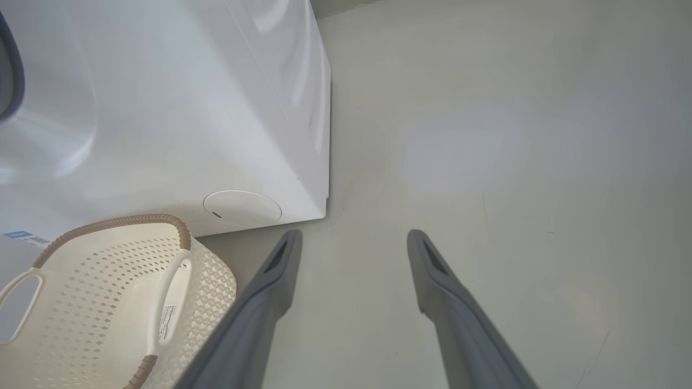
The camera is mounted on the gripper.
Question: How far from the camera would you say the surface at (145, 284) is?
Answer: 455 mm

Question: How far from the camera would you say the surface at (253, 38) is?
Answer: 249 mm

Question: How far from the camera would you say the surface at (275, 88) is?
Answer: 286 mm

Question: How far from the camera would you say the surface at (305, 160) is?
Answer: 350 mm

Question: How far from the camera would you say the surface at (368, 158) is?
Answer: 473 mm

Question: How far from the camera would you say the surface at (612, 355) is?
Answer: 255 mm

